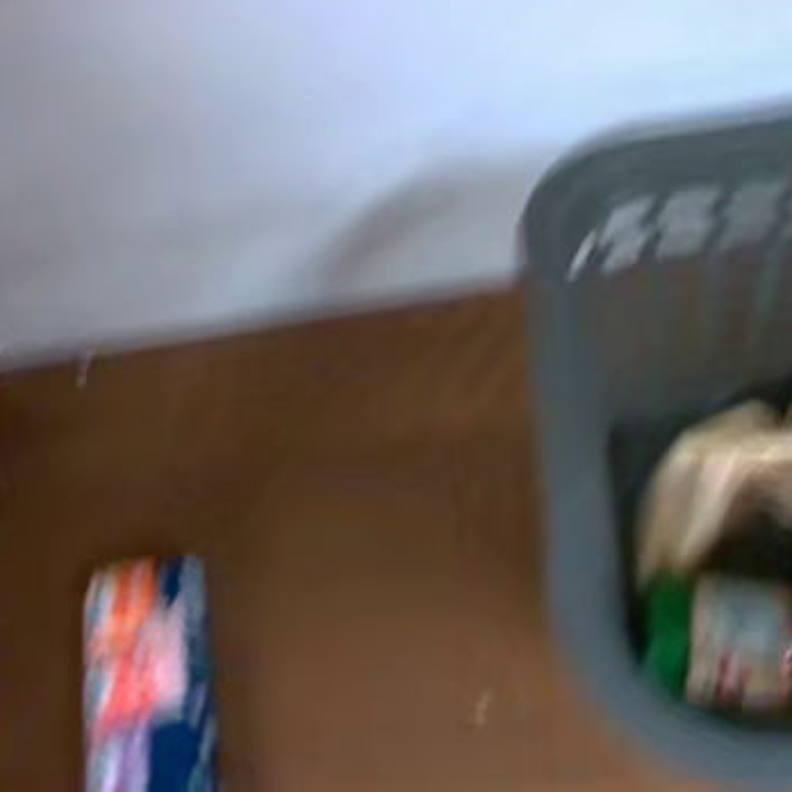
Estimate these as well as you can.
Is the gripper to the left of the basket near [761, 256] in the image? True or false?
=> true
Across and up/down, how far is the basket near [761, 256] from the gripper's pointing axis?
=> Move 0.185 m to the right and 0.053 m down.
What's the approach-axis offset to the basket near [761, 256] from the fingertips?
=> 0.360 m more.
